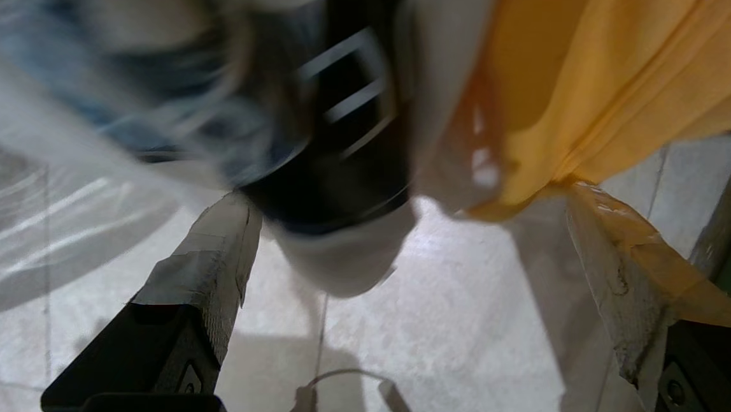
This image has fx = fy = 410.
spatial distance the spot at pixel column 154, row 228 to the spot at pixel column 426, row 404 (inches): 15.0
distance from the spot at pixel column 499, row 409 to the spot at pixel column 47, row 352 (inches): 22.0
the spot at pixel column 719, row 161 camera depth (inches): 16.5
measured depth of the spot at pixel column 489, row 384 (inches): 18.7
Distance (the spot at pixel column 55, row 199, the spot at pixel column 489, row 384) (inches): 21.8
